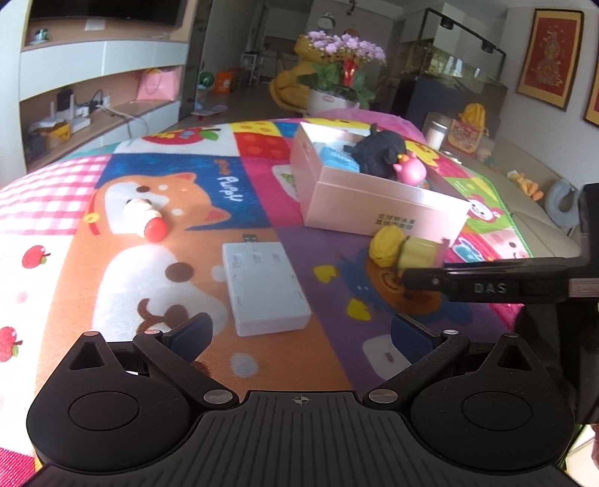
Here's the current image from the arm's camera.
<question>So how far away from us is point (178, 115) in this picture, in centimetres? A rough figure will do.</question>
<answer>About 209 cm from the camera.</answer>
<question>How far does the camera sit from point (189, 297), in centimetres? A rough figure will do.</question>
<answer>Looks like 18 cm.</answer>
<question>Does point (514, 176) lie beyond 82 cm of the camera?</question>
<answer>Yes.</answer>
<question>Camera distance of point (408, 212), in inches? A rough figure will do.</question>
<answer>It's roughly 11 in from the lens.</answer>
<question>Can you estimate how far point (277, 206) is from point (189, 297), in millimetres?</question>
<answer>Close to 158 mm.</answer>
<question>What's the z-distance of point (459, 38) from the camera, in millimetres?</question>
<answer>It's roughly 2520 mm from the lens.</answer>
